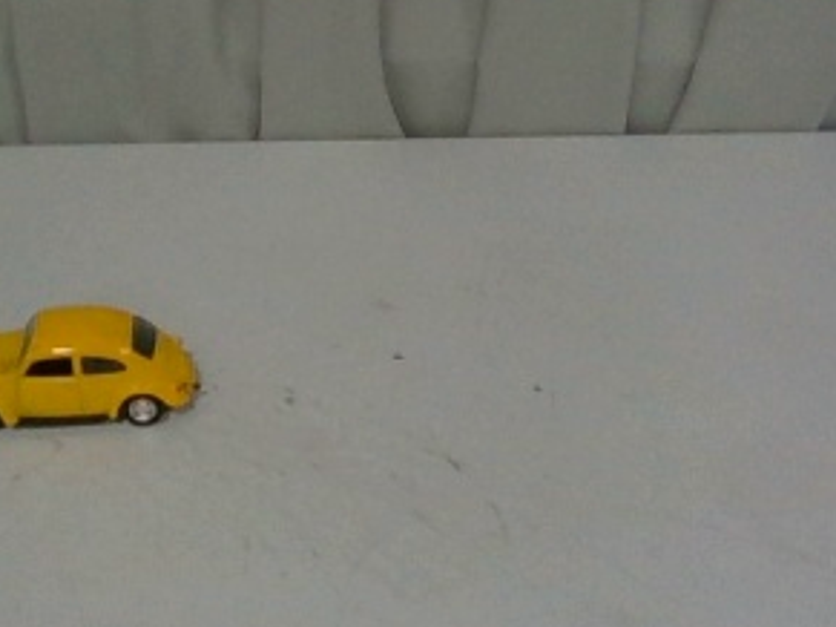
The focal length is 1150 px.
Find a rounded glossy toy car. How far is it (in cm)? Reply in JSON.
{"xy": [79, 360], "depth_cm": 44.0}
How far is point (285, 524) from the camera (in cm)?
43.6
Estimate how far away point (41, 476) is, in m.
0.462
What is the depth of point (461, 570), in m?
0.416
